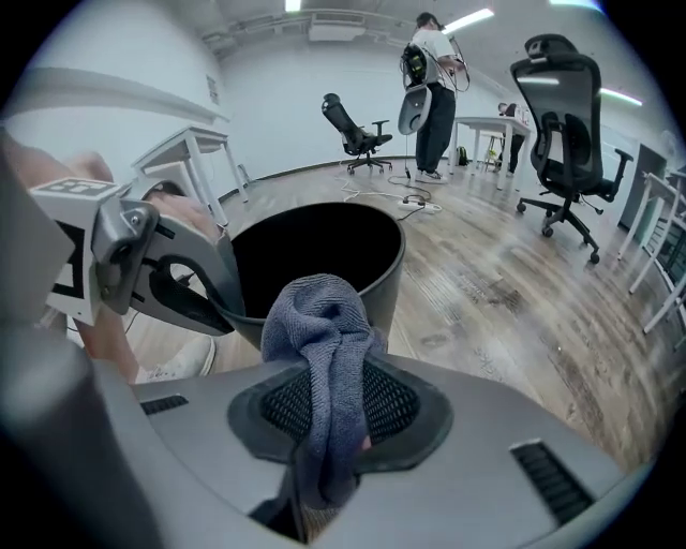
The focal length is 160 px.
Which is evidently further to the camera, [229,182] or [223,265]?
[229,182]

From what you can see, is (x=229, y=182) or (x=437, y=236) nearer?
(x=437, y=236)

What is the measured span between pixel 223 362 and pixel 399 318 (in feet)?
1.42

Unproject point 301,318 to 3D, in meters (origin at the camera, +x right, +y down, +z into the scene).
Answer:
(-0.024, 0.028, 0.094)

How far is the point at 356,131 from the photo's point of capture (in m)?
1.64

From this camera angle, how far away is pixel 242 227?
0.98m

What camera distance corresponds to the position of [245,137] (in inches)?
95.05

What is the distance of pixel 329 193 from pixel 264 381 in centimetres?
143.7

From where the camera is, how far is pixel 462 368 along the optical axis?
0.25 meters

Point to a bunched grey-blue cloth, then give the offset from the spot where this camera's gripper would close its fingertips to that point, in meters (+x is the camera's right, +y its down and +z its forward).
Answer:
(323, 344), offset (-0.003, -0.010, -0.016)

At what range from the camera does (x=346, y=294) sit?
99 mm

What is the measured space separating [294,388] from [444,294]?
1.443 feet

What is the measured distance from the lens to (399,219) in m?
0.76

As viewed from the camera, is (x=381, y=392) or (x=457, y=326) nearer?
(x=381, y=392)

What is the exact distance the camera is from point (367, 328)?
9.9 centimetres

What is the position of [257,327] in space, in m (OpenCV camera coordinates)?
(-0.065, 0.043, 0.115)

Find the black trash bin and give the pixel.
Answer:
(377, 282)

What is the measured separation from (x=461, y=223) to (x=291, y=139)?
11.608 ft

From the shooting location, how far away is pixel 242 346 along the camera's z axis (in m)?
0.34
